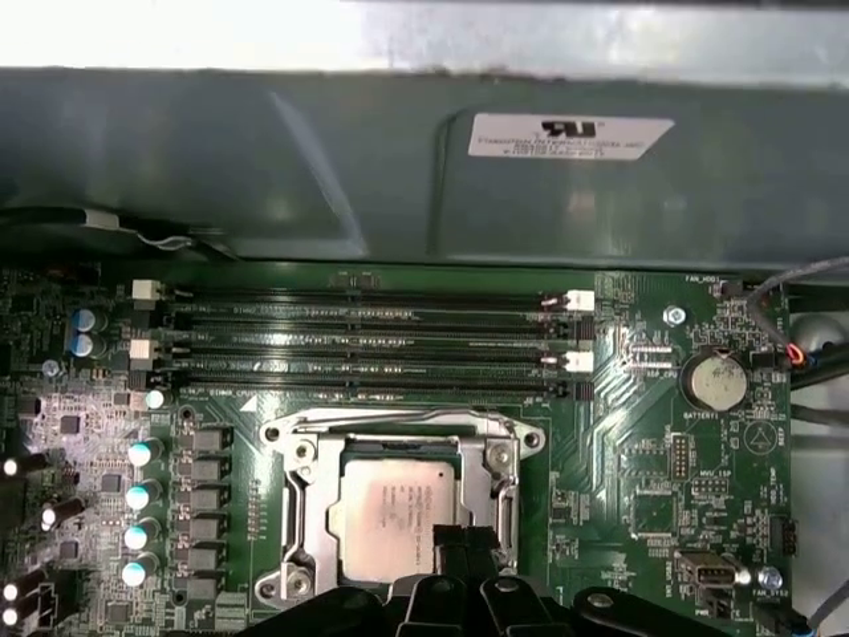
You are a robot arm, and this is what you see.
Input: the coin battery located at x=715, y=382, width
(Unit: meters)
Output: 0.023
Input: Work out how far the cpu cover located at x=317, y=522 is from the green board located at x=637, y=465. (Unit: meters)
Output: 0.117
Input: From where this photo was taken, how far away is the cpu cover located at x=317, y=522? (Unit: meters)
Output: 0.183
